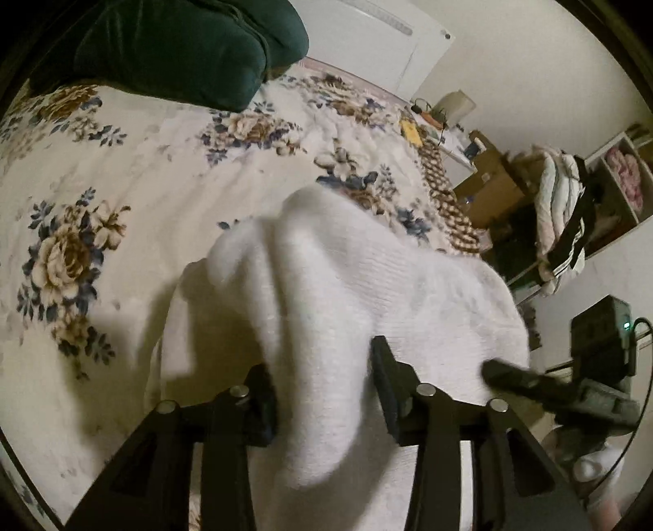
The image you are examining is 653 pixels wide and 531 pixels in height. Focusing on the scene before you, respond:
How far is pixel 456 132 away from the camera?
1.252 metres

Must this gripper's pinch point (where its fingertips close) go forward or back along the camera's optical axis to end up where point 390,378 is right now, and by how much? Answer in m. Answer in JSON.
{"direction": "back", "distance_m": 0.045}

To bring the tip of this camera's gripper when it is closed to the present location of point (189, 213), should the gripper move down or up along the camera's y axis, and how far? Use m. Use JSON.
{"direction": "up", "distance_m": 0.123}

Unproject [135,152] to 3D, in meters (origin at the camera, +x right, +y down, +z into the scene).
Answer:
(-0.327, -0.210, 0.290)

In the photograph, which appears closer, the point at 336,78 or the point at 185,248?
the point at 185,248

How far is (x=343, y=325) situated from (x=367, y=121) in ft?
2.635

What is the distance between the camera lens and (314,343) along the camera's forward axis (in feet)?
0.307

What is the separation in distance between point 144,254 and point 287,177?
11.06 inches

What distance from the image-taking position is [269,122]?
0.478m

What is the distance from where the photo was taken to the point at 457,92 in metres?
1.057

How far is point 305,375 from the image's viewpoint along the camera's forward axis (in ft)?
0.294

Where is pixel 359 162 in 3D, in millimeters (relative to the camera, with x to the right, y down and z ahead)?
(79, -273, 555)

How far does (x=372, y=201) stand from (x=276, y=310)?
44.1 centimetres

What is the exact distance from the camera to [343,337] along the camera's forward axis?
4.01 inches

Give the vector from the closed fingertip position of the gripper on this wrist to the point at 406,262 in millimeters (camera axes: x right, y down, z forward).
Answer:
(47, -42, 10)

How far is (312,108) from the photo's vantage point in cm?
60.0

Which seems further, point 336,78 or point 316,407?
point 336,78

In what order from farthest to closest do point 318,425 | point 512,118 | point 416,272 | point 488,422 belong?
point 512,118 > point 416,272 > point 318,425 > point 488,422

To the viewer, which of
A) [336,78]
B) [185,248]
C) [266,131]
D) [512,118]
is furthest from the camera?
[512,118]

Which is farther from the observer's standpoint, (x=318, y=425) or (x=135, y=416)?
(x=135, y=416)

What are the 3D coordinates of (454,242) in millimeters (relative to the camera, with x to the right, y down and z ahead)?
(315, -80, 553)

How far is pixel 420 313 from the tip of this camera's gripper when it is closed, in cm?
5.8

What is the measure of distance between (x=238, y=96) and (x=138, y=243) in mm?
410

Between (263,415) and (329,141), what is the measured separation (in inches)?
23.71

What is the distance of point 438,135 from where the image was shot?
112.4 centimetres

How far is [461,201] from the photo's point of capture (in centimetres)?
141.9

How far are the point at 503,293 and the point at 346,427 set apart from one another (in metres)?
0.167
